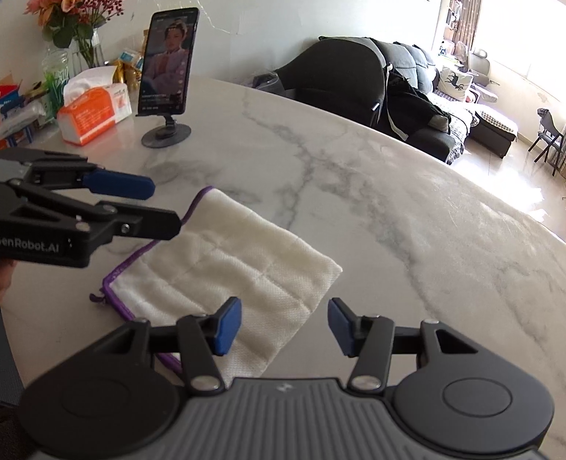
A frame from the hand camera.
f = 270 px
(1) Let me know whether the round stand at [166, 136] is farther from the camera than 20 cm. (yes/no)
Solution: yes
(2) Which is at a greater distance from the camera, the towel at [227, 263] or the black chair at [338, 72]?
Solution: black chair
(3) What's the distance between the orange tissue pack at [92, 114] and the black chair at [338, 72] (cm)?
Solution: 93.1
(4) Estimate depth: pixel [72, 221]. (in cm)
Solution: 9.3
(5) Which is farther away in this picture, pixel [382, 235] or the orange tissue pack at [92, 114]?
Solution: orange tissue pack at [92, 114]
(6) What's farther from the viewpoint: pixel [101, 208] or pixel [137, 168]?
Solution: pixel [137, 168]
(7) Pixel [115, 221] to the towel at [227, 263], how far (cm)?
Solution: 11.4
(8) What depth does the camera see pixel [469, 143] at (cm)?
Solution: 236.1
